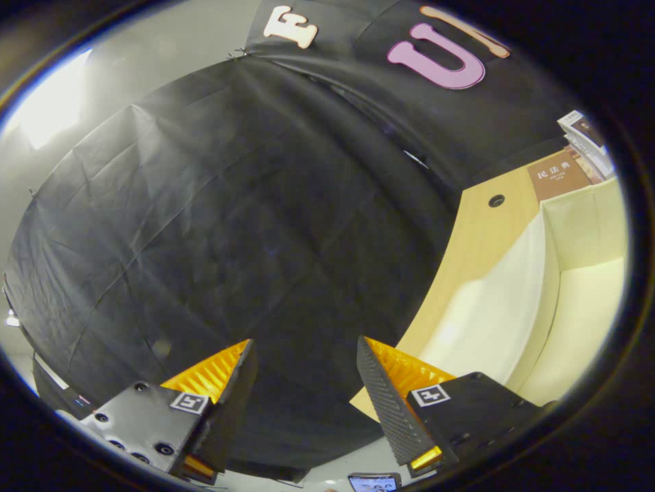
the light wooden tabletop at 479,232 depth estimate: 20.6 inches
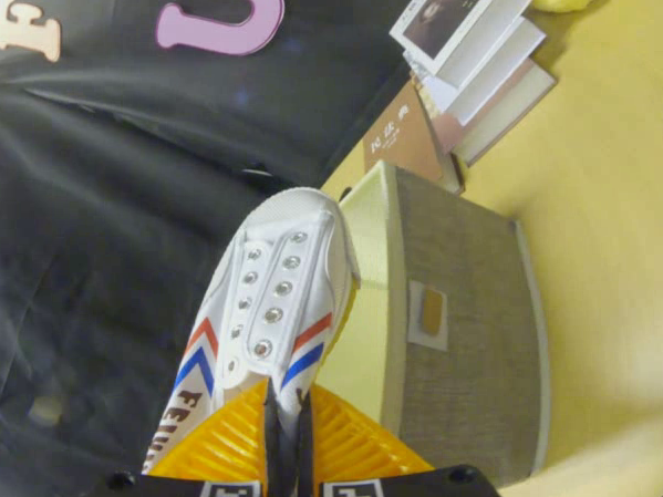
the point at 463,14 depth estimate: 12.6 inches
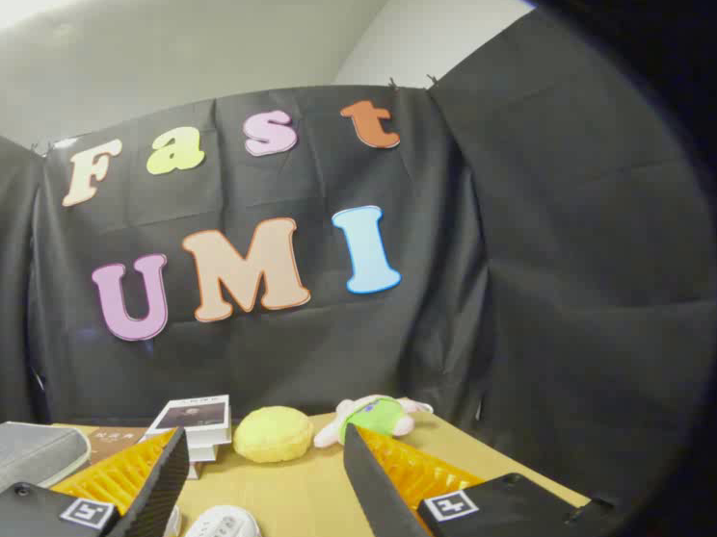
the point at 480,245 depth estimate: 43.7 inches
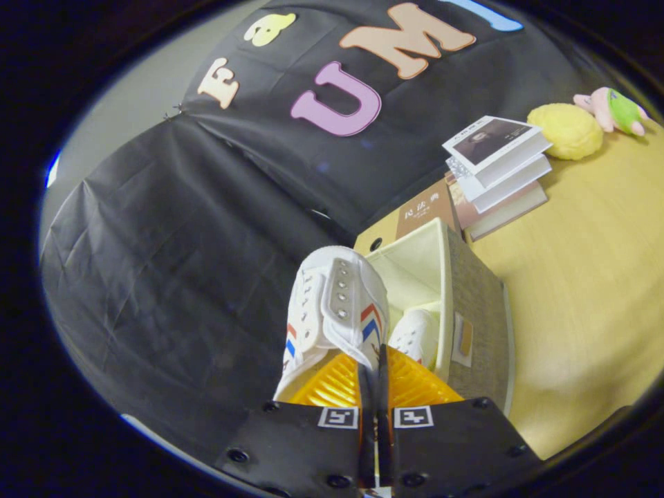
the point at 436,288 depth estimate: 11.5 inches
